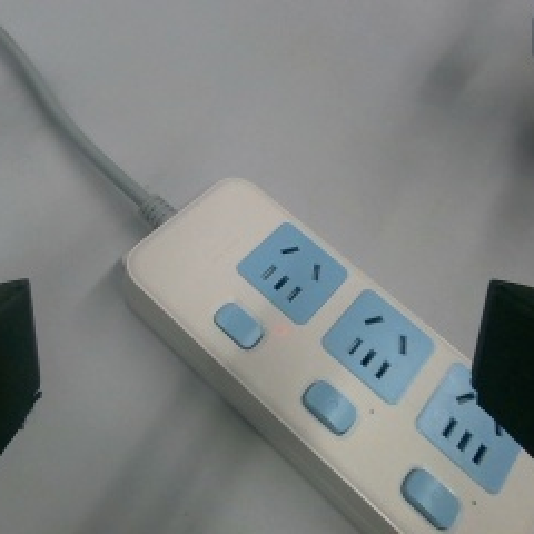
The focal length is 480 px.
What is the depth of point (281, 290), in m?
0.19
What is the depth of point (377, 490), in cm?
15.5
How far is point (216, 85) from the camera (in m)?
0.28
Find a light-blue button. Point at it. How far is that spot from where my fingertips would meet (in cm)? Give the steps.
Where the fingertips would meet: pixel (252, 299), depth ~ 11.4 cm
Light-blue button: pixel (330, 406), depth ~ 16.4 cm
Ahead = object depth - fingertip depth = 16.4 - 11.4 = 5.0 cm
Right of the fingertips ~ 3.1 cm
Down from the fingertips ~ 4.0 cm
Distance = sqrt(ahead**2 + right**2 + down**2) = sqrt(5.0**2 + 3.1**2 + 4.0**2) = 7.1 cm
